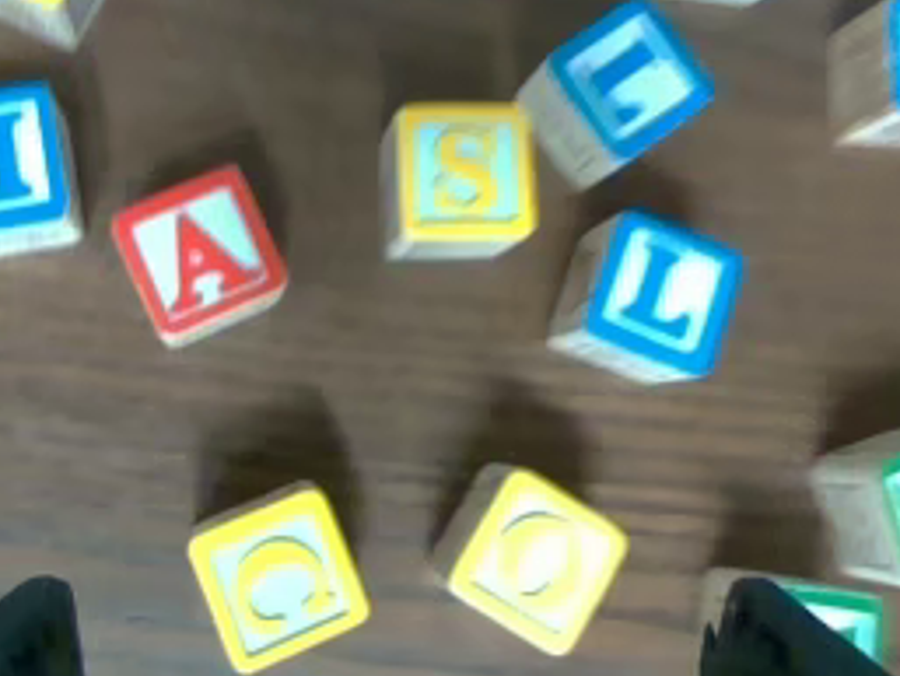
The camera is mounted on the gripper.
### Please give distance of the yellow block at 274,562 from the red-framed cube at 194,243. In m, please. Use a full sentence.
Measured point to point, the yellow block at 274,562 and the red-framed cube at 194,243 are 0.068 m apart.

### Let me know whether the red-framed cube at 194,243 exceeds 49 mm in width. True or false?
false

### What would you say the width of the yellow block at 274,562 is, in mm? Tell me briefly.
Edge to edge, the yellow block at 274,562 spans 30 mm.

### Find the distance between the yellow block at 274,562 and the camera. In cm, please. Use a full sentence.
The range from the camera to the yellow block at 274,562 is 23.3 cm.

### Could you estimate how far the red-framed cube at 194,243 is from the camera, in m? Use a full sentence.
In camera coordinates, the red-framed cube at 194,243 has a depth of 0.241 m.

